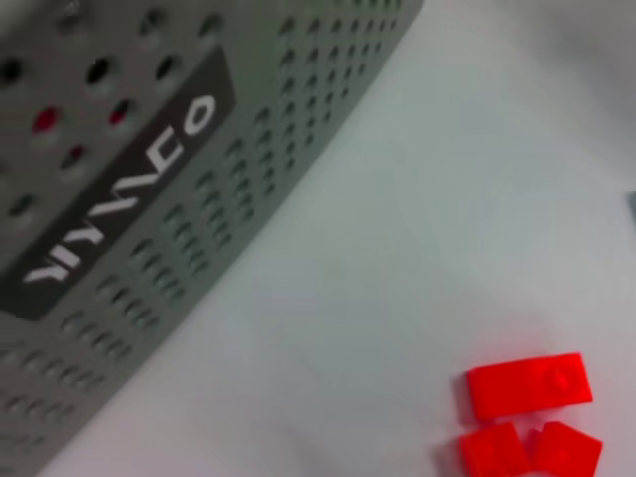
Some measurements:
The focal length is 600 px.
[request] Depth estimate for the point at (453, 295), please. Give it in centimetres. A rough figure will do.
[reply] about 21 cm
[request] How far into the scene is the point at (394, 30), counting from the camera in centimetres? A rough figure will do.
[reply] about 21 cm
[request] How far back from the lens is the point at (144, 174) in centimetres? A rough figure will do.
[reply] about 11 cm
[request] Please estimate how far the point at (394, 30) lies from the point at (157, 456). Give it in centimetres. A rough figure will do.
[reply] about 16 cm
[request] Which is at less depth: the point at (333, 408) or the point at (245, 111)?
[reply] the point at (245, 111)
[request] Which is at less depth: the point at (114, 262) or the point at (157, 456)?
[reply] the point at (114, 262)
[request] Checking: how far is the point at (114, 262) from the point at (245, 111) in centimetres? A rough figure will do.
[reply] about 4 cm
